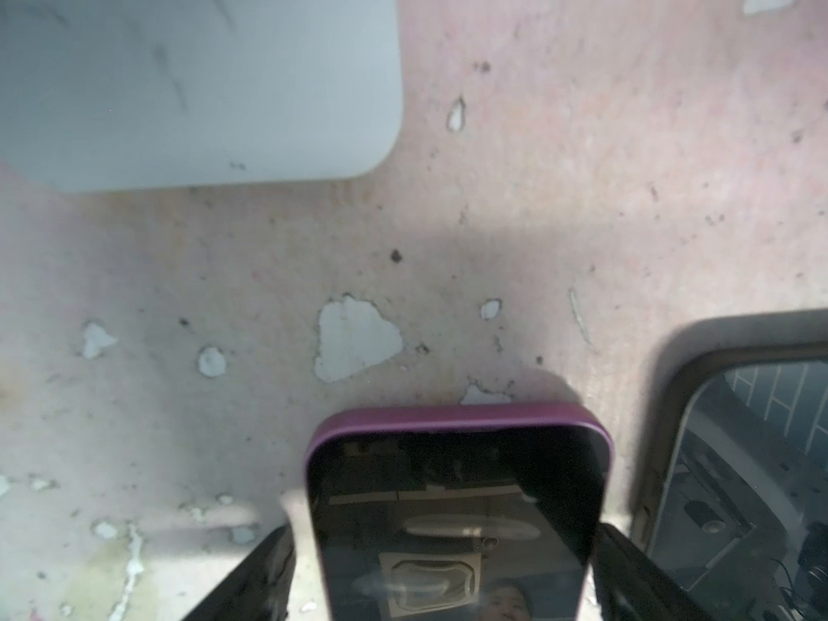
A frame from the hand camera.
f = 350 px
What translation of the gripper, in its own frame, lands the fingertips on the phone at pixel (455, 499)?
right: 0.1 in, up: 0.7 in, back: 0.2 in
